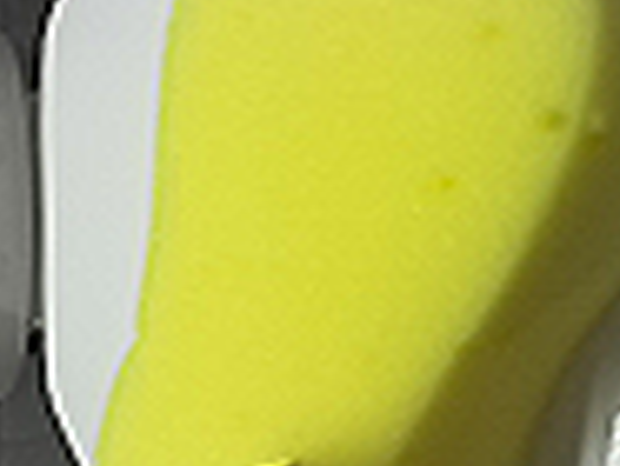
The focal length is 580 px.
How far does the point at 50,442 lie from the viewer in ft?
2.323

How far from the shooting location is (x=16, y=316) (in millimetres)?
507

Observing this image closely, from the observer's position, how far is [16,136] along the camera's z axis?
0.487m

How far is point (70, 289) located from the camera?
1.260ft

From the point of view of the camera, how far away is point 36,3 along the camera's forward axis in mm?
644

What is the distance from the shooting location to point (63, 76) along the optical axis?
1.219 ft

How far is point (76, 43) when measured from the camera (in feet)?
1.173

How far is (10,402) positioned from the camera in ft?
2.205

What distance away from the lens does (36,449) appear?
2.296 feet
